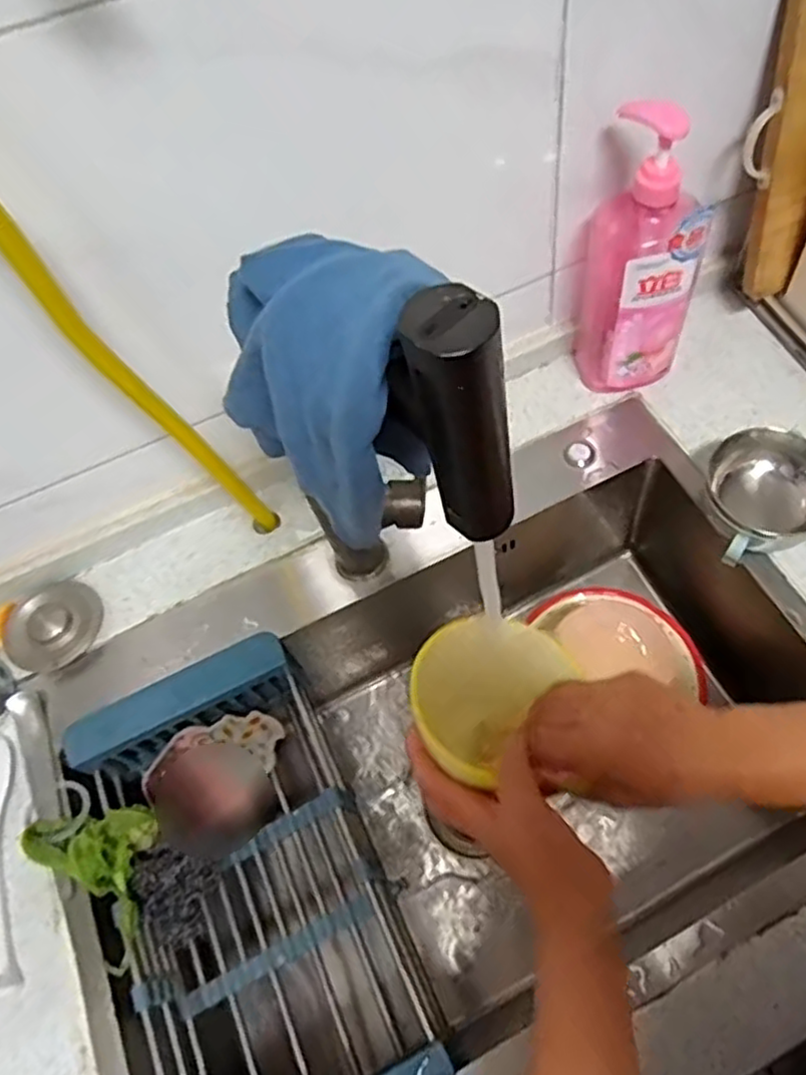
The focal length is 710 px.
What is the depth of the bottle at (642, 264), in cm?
62.9
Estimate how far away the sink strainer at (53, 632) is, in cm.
64.0
